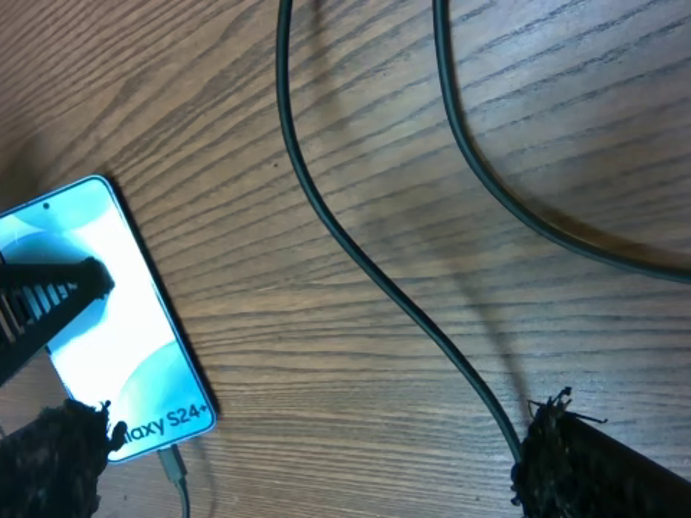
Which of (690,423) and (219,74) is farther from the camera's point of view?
(219,74)

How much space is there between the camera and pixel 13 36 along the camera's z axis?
9.82 inches

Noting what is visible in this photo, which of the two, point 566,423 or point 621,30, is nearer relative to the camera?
point 566,423

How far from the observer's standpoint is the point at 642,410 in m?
0.176

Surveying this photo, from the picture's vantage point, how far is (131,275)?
0.840ft

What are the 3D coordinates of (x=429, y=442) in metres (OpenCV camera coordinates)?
(0.039, 0.085, 0.219)

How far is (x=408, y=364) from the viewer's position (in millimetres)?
211

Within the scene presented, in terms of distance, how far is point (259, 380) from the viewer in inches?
9.95

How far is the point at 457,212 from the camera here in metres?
0.181

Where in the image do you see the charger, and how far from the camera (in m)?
(282, 72), 0.177 m

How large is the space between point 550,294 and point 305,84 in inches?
4.93

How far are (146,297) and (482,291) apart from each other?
18.1cm

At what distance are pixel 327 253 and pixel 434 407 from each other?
0.084 m

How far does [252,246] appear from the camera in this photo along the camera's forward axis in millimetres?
226

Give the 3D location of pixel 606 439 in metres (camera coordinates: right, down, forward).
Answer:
(0.043, 0.030, 0.079)

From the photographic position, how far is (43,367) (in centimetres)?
34.7

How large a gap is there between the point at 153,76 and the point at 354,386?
0.178m

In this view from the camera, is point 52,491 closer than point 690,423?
Yes
